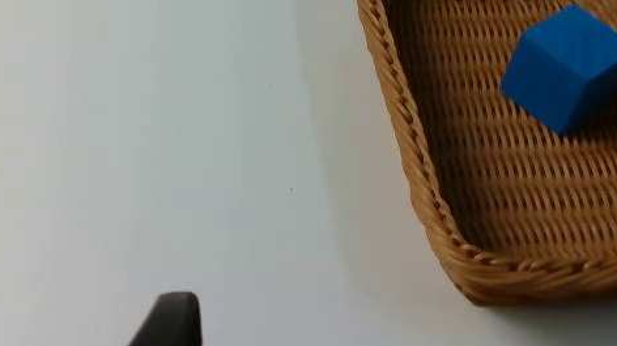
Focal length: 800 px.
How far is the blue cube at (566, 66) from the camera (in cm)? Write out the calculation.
Physical size: about 7.0 cm
Endpoints: (532, 115), (599, 20)
Size in pixels = sqrt((599 - 532)^2 + (115 - 20)^2) = 116 px
Depth = focal length * physical size / size in pixels = 800 * 7.0 / 116 = 48.3 cm
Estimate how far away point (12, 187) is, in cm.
48.3
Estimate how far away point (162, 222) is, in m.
0.469
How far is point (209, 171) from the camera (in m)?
0.495
